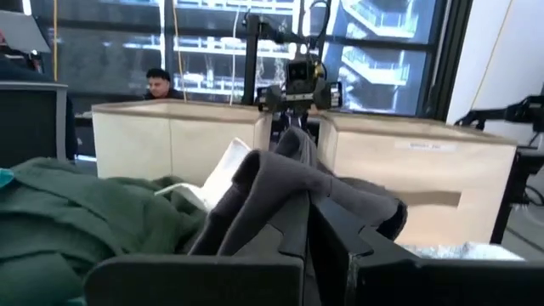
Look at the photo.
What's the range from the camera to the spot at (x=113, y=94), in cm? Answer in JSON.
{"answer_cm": 339.0}
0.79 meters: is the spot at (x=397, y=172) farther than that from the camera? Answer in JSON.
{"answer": false}
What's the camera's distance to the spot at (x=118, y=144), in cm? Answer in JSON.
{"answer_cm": 46.0}
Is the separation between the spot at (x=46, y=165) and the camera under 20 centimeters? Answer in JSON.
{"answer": false}
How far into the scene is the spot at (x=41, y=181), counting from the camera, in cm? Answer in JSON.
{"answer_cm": 25.0}
